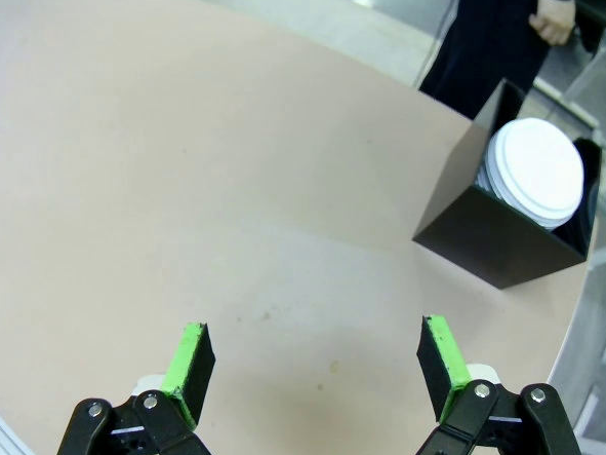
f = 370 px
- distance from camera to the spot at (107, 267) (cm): 34.9
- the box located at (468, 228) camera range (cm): 27.7
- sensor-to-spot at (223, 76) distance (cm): 41.3
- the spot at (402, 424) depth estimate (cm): 31.0
